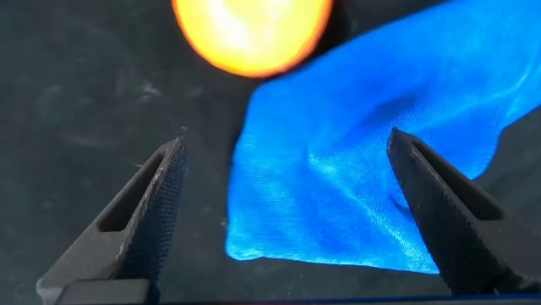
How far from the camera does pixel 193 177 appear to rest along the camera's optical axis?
0.602 ft

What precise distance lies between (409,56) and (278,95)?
74mm

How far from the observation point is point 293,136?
149 mm

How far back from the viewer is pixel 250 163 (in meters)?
0.151

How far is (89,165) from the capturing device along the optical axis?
177 mm

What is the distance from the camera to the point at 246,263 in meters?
0.202

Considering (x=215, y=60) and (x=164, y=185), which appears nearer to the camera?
(x=164, y=185)

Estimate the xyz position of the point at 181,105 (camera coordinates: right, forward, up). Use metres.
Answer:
(-0.052, 0.170, 0.029)

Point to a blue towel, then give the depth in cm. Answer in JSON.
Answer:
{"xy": [371, 152], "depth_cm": 15.1}

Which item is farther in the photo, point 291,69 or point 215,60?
point 291,69

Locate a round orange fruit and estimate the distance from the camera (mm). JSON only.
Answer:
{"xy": [252, 34], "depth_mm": 114}

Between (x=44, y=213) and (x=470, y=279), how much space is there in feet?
0.767

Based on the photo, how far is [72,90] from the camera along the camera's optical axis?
16.3cm

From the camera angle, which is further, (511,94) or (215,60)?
(511,94)

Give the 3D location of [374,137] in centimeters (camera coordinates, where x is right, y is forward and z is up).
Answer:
(5.9, 14.9, 0.8)

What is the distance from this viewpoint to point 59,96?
0.535 feet

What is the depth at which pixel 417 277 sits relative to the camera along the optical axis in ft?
0.719

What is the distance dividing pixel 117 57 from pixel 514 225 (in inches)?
7.51

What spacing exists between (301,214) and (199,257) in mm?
89
